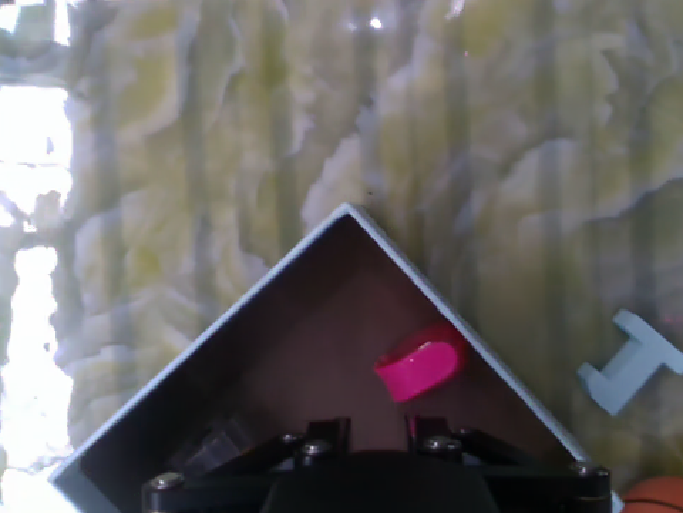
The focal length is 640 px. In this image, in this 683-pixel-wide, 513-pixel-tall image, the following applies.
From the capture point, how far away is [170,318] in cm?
30.2

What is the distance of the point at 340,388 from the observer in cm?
29.7

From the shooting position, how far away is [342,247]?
29.1cm

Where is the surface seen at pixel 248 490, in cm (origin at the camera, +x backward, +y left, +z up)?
(-12.1, 1.7, -4.3)

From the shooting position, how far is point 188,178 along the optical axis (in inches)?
11.64

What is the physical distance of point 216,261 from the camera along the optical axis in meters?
0.30

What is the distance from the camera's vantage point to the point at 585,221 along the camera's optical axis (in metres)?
0.28

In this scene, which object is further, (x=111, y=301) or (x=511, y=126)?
(x=111, y=301)

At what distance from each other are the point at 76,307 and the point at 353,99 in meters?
0.16

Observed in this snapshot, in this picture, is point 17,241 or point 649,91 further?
point 17,241

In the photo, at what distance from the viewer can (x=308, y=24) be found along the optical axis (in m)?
0.29

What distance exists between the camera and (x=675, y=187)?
278mm

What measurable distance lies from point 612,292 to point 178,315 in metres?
0.20

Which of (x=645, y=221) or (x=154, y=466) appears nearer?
(x=645, y=221)

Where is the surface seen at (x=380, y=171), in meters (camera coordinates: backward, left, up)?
(-0.288, -0.018, 0.038)

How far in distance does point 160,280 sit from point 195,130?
0.07 meters

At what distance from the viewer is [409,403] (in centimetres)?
29.4

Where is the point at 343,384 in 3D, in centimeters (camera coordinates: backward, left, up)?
(-29.6, -0.1, -5.8)

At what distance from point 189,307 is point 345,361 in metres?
0.07

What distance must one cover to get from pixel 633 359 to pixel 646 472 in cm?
5.9

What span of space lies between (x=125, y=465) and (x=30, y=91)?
17.2 centimetres
